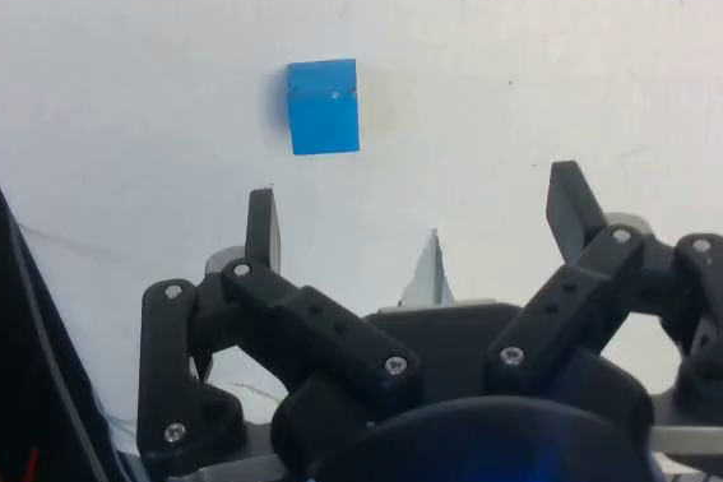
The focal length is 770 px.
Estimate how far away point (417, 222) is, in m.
0.692
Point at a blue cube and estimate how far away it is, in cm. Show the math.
Pixel: (321, 88)
Endpoints: (320, 62), (326, 152)
Span in the image = sqrt((326 - 320)**2 + (152 - 62)**2) = 90 px
Actual span ~ 6.5 cm
Depth = focal length * actual span / span in the image = 770 * 6.5 / 90 = 55.6 cm
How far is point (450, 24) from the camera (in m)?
0.557
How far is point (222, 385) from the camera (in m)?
0.867
